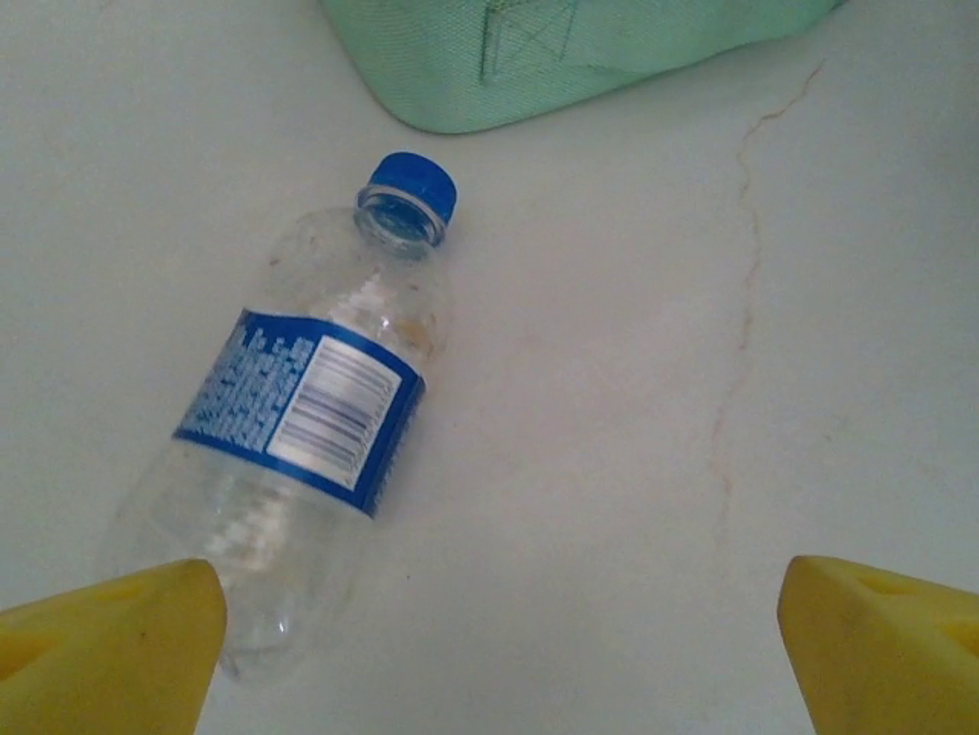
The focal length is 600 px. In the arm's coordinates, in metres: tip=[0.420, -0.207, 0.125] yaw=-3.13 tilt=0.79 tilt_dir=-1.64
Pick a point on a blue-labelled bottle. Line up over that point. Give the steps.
Blue-labelled bottle: at (263, 486)
Where the gripper would land: (473, 585)
Gap right in the image ≈ -0.054 m
Gap up in the image ≈ 0.025 m
Image right, in the arm's axes = (cos(yaw), sin(yaw)) = (cos(-3.13), sin(-3.13)) = (-1.000, -0.012)
Image up, in the arm's axes = (-sin(yaw), cos(yaw)) = (0.012, -1.000)
Move = gap right × image right + gap up × image up = -0.054 × (-1.000, -0.012) + 0.025 × (0.012, -1.000) = (0.054, -0.024) m
Target = tip + move = (0.420, -0.207) + (0.054, -0.024) = (0.474, -0.231) m
Distance to move = √(0.054² + (-0.024)²) = 0.059 m
Lined up already (within 0.02 m)? 0.059 ≥ 0.02, so no
